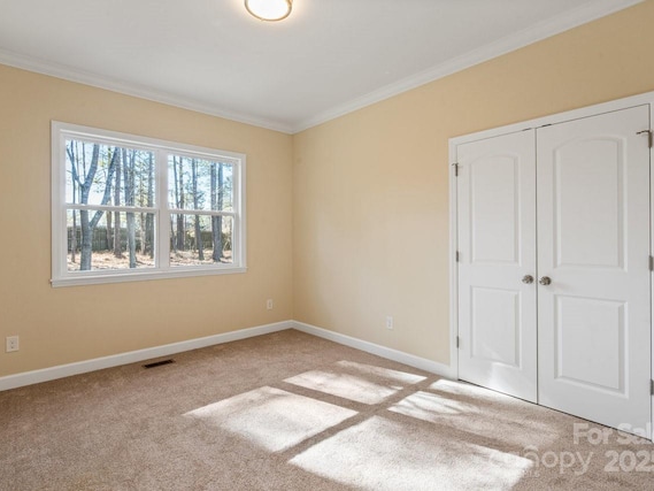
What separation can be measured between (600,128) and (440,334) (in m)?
2.02

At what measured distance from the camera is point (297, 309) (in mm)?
4989

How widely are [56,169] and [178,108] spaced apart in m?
1.39

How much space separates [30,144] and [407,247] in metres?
3.55

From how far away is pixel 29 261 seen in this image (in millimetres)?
3089

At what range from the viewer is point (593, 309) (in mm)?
2444

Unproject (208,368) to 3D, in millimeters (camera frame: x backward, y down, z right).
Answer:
(-3474, 1205, -1162)

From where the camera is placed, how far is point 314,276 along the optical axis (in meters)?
4.72

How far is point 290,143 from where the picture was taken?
500cm

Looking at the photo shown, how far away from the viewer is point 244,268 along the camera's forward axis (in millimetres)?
4545

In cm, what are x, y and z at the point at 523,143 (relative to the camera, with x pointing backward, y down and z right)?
(-276, -79, 151)

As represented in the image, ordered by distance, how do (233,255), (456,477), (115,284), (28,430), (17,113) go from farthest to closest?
1. (233,255)
2. (115,284)
3. (17,113)
4. (28,430)
5. (456,477)

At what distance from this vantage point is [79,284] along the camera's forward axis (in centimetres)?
334

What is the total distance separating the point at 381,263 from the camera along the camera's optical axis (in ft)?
12.7

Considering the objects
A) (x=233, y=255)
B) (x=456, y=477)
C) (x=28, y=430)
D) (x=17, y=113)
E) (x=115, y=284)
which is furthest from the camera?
(x=233, y=255)

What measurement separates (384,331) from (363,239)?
3.40 feet

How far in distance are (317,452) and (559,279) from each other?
2.05 m

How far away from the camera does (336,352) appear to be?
13.0 feet

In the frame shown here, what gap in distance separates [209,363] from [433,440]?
2303 mm

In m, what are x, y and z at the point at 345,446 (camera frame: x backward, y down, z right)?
(-2.18, 1.23, 0.11)

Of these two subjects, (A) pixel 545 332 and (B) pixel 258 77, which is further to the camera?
(B) pixel 258 77
